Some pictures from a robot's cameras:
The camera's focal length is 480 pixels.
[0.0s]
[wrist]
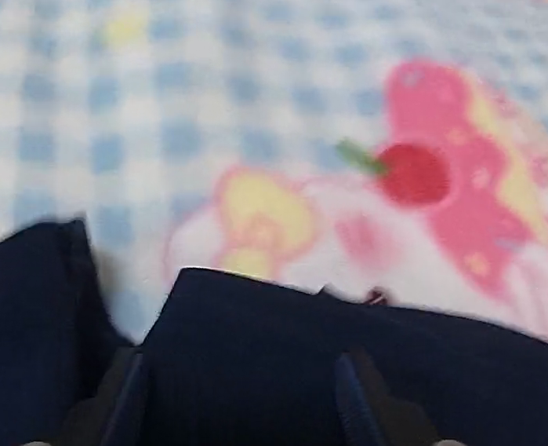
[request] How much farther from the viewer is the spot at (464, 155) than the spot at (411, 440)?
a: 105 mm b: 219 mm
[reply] a: 105 mm
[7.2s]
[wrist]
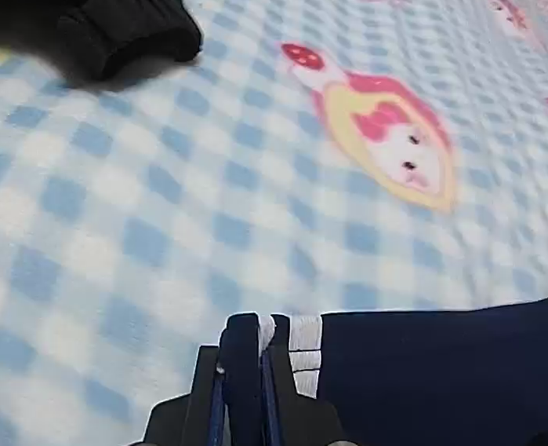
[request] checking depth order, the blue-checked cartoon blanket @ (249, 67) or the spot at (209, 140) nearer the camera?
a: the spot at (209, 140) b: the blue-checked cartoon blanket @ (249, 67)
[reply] a: the spot at (209, 140)
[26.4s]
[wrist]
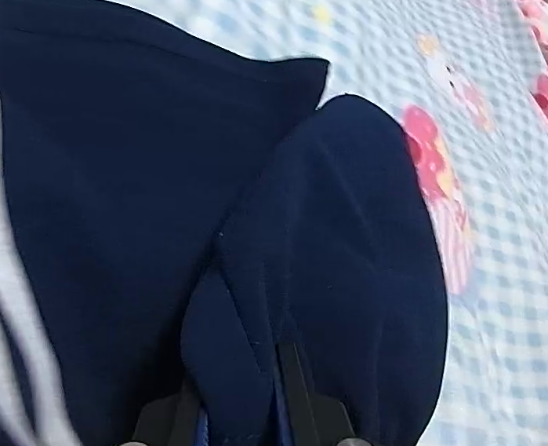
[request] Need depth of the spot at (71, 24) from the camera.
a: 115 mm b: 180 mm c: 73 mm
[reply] b: 180 mm
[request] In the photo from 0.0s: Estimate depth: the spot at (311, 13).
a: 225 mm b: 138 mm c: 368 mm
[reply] a: 225 mm
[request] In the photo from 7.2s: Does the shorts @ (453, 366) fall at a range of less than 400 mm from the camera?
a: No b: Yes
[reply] b: Yes
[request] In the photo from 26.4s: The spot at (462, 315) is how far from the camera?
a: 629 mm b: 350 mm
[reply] b: 350 mm
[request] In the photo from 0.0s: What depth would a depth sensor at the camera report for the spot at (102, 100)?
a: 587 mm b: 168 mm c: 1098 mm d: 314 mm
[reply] b: 168 mm
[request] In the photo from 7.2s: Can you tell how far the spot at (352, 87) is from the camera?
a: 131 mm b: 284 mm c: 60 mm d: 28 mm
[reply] b: 284 mm
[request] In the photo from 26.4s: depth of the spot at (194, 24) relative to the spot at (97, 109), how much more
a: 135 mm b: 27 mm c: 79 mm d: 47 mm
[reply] c: 79 mm
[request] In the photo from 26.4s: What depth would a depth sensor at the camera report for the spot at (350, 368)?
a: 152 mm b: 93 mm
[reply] a: 152 mm
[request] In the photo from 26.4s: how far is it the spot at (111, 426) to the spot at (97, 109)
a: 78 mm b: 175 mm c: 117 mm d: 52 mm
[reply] c: 117 mm
